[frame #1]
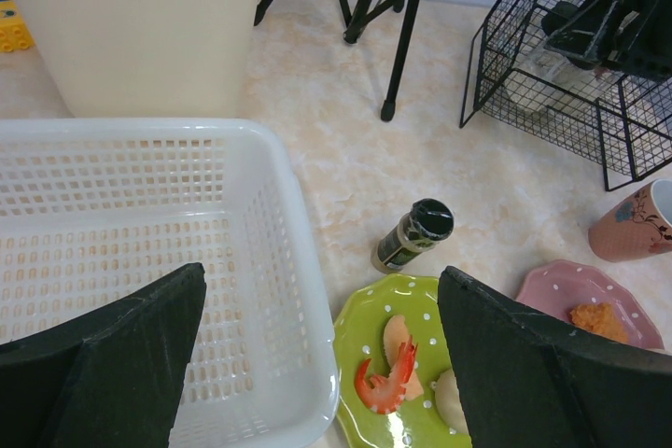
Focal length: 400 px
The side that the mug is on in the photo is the right.
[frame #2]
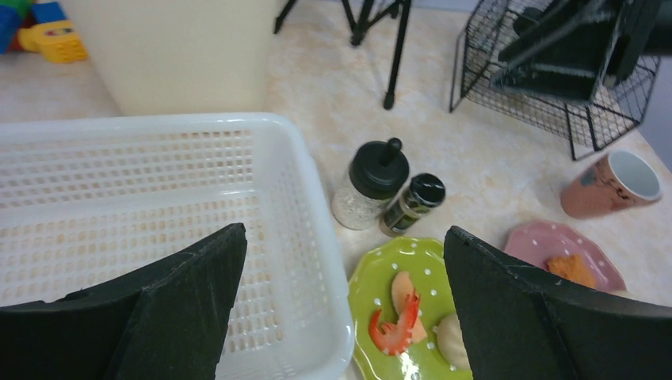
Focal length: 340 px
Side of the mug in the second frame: right.
